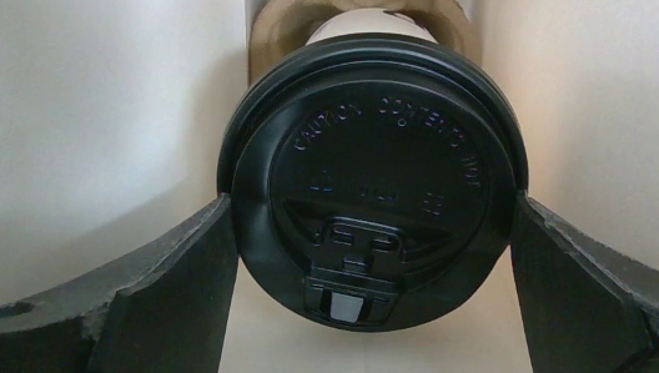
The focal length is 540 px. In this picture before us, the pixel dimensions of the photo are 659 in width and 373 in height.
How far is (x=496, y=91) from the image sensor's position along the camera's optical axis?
135 mm

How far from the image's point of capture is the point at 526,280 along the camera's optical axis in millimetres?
129

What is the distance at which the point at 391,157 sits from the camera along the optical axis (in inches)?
5.45

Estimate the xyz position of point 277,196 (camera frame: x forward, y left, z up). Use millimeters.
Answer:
(145, 13, -2)

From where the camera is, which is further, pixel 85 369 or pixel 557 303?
pixel 557 303

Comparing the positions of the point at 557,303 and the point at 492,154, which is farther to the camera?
the point at 492,154

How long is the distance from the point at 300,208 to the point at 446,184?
0.129ft

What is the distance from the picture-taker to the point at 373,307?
156 millimetres

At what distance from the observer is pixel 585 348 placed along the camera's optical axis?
0.092 m

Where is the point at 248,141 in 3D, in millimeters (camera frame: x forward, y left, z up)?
(140, 20, 12)

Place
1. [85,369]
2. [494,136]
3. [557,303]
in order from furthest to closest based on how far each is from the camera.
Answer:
[494,136], [557,303], [85,369]

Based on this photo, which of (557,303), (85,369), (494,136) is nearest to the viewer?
(85,369)

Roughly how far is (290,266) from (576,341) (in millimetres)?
80

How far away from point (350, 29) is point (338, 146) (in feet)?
0.170

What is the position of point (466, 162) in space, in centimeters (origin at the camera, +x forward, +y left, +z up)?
(13.7, -3.6, 0.6)

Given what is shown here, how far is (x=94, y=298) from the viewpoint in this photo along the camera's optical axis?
0.085 metres

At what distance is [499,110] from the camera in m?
0.134

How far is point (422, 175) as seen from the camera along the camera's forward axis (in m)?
0.140

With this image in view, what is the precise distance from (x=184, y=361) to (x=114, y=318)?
0.031m

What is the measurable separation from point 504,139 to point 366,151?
0.037 m

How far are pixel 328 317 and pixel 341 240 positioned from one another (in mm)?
27

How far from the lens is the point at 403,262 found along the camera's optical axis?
0.491 feet
